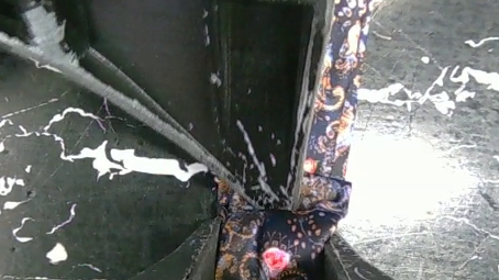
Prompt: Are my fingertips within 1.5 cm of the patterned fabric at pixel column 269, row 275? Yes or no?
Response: No.

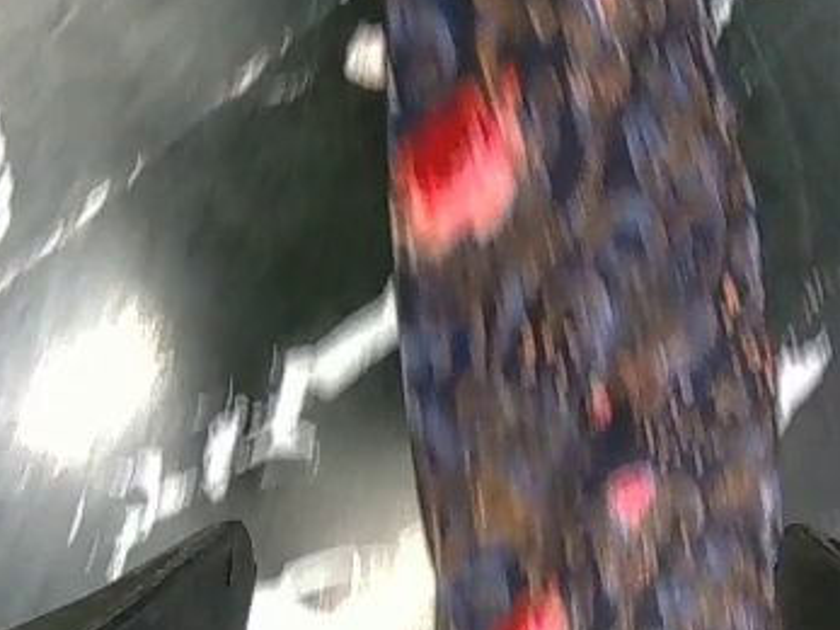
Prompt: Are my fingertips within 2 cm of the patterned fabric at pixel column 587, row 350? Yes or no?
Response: No.

